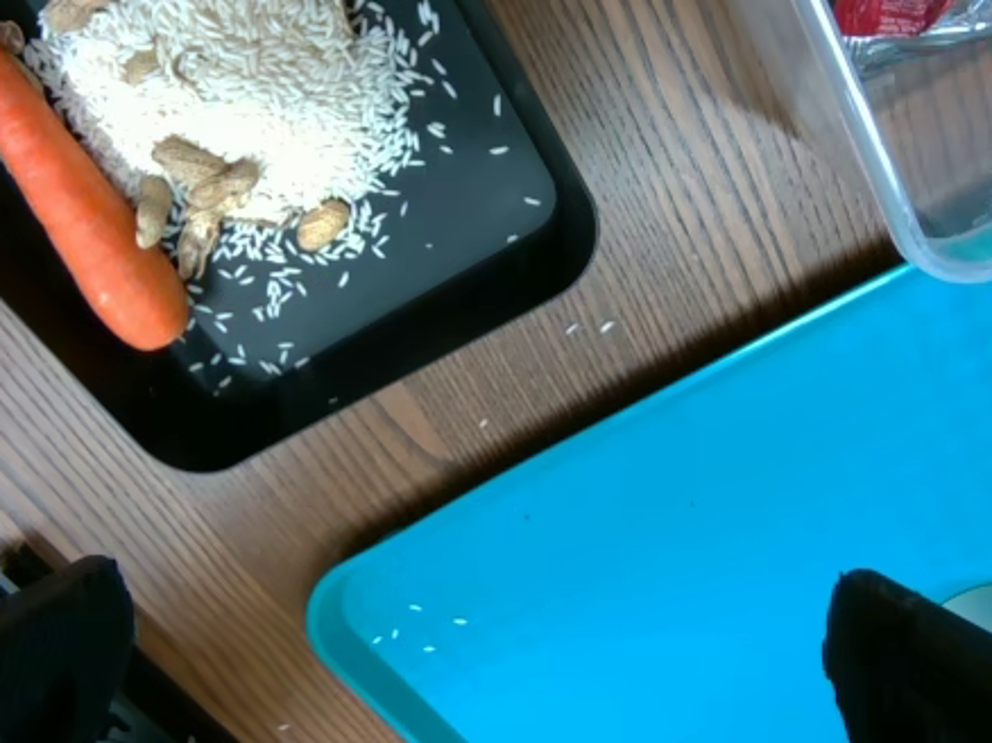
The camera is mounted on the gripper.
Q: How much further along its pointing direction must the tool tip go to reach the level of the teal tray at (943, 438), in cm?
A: 19.0
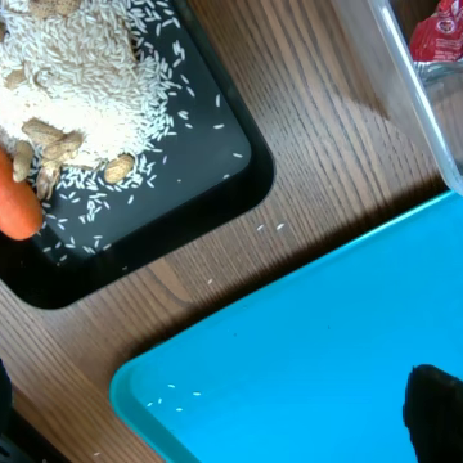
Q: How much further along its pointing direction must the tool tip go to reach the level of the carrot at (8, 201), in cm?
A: 16.7
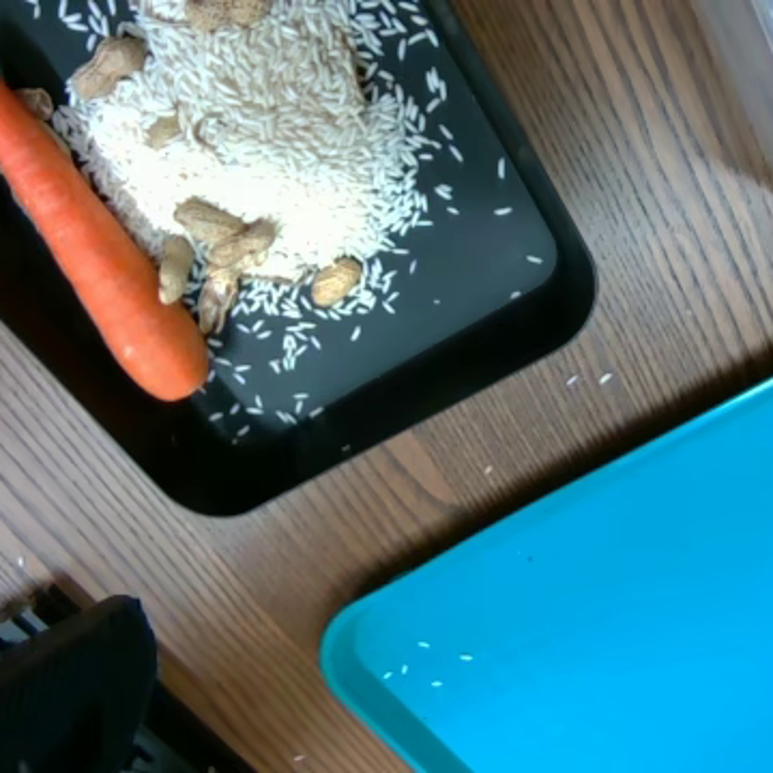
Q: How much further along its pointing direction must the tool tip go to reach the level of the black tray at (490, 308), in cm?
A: 19.3
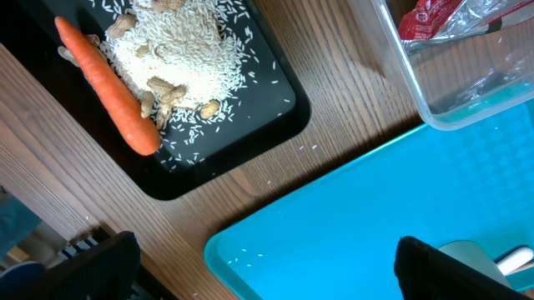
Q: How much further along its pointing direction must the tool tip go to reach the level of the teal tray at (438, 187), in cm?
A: 19.0
